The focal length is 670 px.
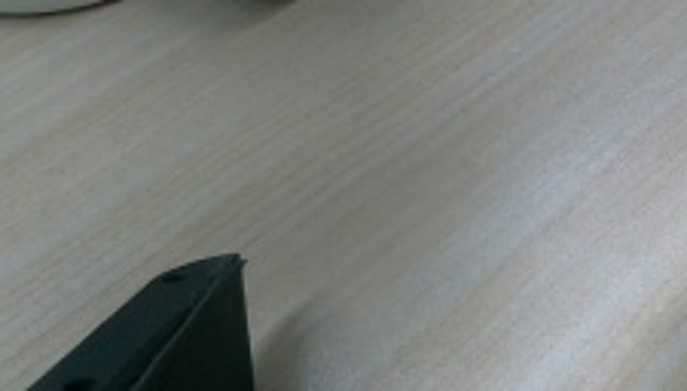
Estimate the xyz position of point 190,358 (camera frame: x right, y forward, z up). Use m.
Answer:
(-0.016, 0.076, -0.018)

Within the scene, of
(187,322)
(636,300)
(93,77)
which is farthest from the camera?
(93,77)

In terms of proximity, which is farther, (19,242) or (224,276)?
(19,242)

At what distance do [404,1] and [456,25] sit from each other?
0.014 metres

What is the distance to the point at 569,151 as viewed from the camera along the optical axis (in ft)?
0.408

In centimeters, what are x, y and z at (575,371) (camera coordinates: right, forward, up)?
(3.8, 10.2, -2.8)

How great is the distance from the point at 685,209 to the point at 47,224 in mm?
117

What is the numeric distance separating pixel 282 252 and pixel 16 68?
0.074m

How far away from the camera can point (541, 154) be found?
4.92 inches

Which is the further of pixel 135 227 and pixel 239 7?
pixel 239 7

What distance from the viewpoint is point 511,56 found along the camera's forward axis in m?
0.139

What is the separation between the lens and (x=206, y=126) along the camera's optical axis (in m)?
0.139

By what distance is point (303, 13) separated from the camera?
153 millimetres

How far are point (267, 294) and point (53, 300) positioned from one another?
0.121ft

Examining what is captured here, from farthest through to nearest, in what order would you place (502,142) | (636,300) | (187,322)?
(502,142), (636,300), (187,322)

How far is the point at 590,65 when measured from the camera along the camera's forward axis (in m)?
0.135

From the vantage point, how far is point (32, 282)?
12.5cm

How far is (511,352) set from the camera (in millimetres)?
105

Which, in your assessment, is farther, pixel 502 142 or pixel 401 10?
pixel 401 10

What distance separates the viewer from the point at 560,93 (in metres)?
0.132

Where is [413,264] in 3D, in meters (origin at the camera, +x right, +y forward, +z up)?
(0.013, 0.115, -0.012)

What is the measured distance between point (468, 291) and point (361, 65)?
2.21 inches

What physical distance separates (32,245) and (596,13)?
0.123 meters
